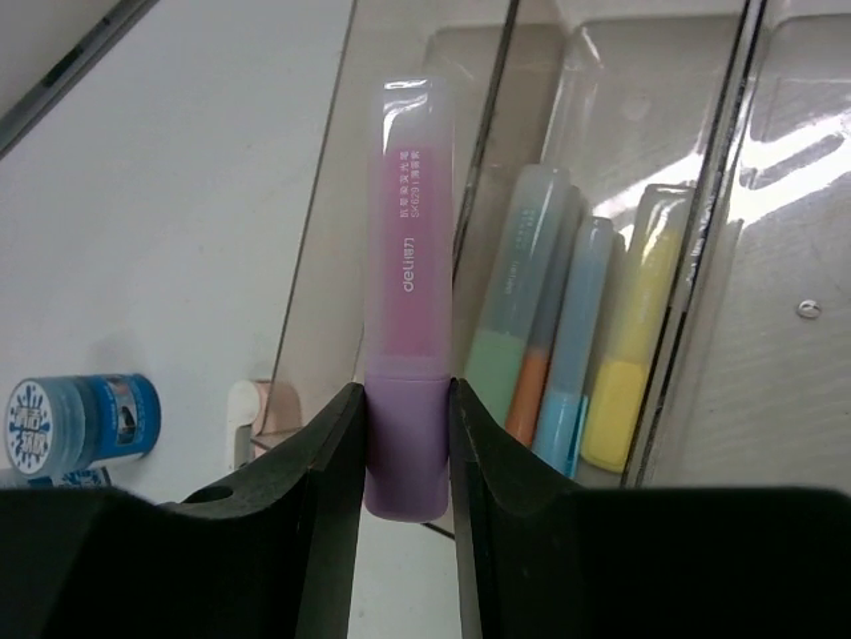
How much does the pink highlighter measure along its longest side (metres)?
It's about 0.11 m long.

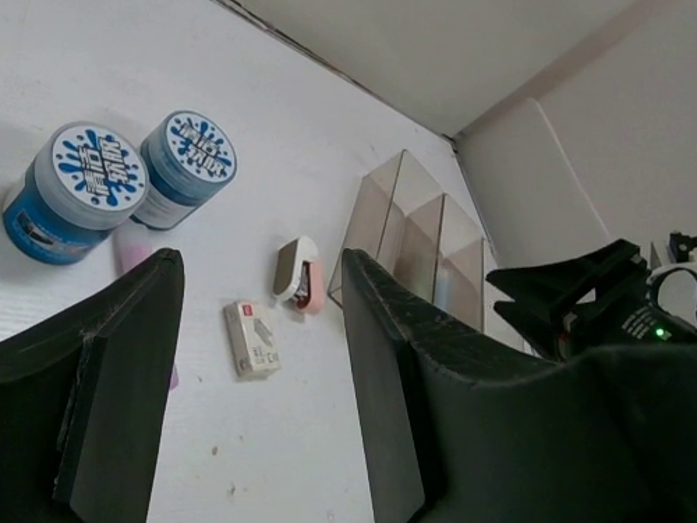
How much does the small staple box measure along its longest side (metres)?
It's about 0.06 m long.

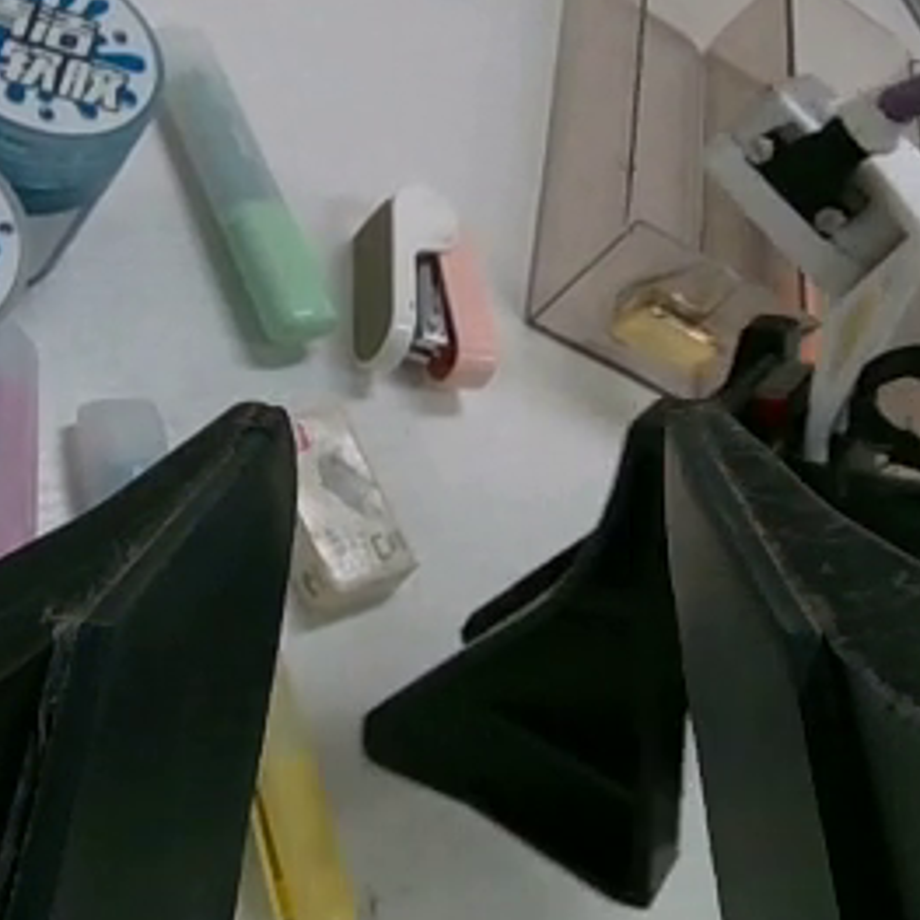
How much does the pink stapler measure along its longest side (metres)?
It's about 0.06 m long.

